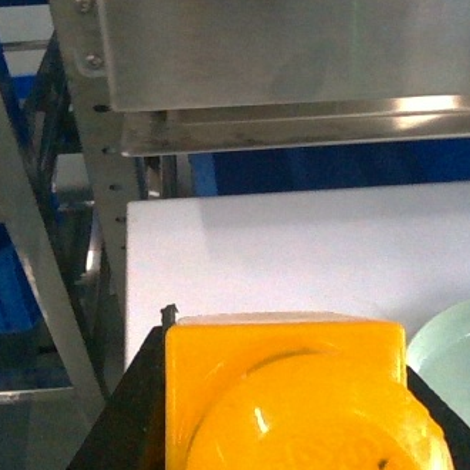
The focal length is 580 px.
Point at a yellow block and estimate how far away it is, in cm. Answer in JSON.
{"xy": [304, 446], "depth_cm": 6.2}
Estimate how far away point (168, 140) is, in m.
0.356
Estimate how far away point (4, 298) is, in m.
0.833
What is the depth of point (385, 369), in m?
0.075
